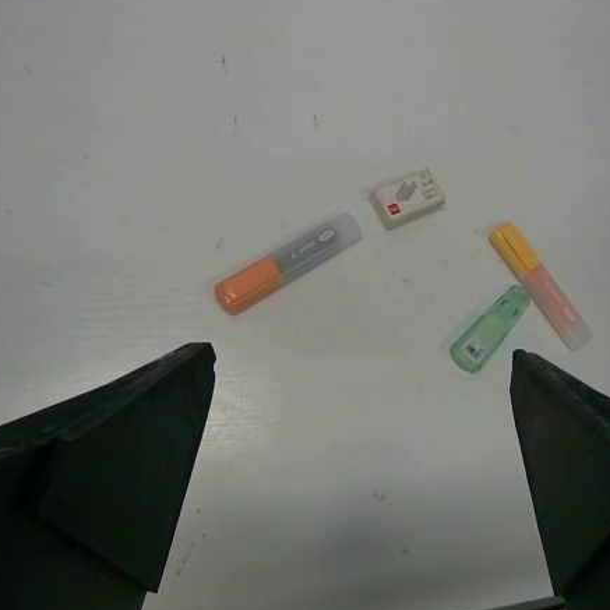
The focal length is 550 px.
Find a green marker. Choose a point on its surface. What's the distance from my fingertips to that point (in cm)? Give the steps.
Where the fingertips would meet: at (358, 359), depth ≈ 14.9 cm
Green marker: at (490, 331), depth ≈ 42.0 cm
Forward = object depth - fingertip depth = 42.0 - 14.9 = 27.1 cm
Right of the fingertips ≈ 9.0 cm
Down from the fingertips ≈ 0.9 cm
Straight-line distance = √(forward² + right² + down²) = √(27.1² + 9.0² + 0.9²) = 28.6 cm
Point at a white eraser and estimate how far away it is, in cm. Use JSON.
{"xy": [408, 198], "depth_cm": 43.3}
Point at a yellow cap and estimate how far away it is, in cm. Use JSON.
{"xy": [515, 249], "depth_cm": 44.4}
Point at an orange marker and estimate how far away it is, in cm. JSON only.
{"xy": [286, 261], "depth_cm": 39.5}
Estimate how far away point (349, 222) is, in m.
0.423
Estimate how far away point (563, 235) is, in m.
0.478
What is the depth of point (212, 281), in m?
0.391
